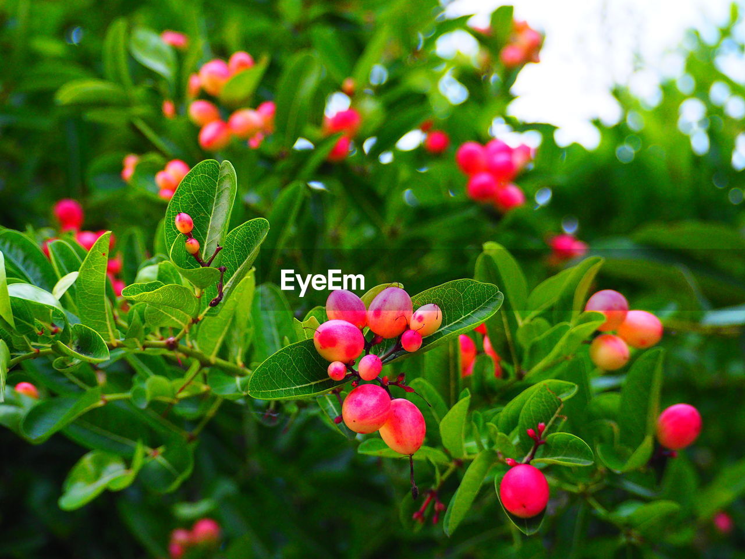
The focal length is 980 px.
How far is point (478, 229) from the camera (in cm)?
57.2
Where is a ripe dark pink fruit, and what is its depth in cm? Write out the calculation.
Position in the image: (404, 427)
Opposite edges: (402, 398), (404, 453)
Size in the image = sqrt((404 - 402)**2 + (453 - 398)**2) = 55 px
True size ~ 1.9 cm
Distance = focal length * true size / size in the image = 980 * 1.9 / 55 = 33.9 cm
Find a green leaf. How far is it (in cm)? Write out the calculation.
Position in the image: (96, 290)
Opposite edges: (96, 241), (103, 339)
Size in the image = sqrt((103 - 96)**2 + (339 - 241)**2) = 98 px
True size ~ 3.4 cm
Distance = focal length * true size / size in the image = 980 * 3.4 / 98 = 34.0 cm
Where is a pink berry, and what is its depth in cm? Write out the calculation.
Position in the image: (524, 491)
Opposite edges: (520, 463), (528, 517)
Size in the image = sqrt((528 - 520)**2 + (517 - 463)**2) = 55 px
True size ~ 1.9 cm
Distance = focal length * true size / size in the image = 980 * 1.9 / 55 = 33.9 cm
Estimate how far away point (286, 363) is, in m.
0.31
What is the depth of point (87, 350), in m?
0.33
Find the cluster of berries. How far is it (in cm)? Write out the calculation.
Position in the image: (212, 113)
Opposite edges: (207, 62), (253, 148)
Size in the image = sqrt((253 - 207)**2 + (148 - 62)**2) = 98 px
True size ~ 5.1 cm
Distance = focal length * true size / size in the image = 980 * 5.1 / 98 = 51.0 cm
